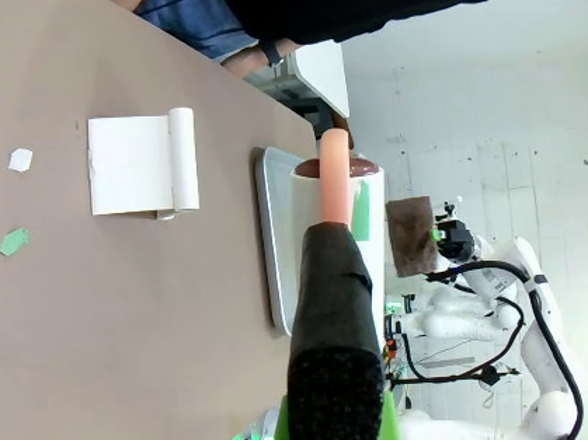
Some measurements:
Query: does the point at (373, 131) sit closer to the lens than the point at (577, 177) does
Reply YES or NO.
Result: NO.
Query: Camera distance of the white folded card stand located at (142, 164)? No need to be exact.
Result: 52 cm.
Query: The point at (427, 48) farther than the lint roller located at (330, 322) by? No need to be exact.
Result: 348 cm.
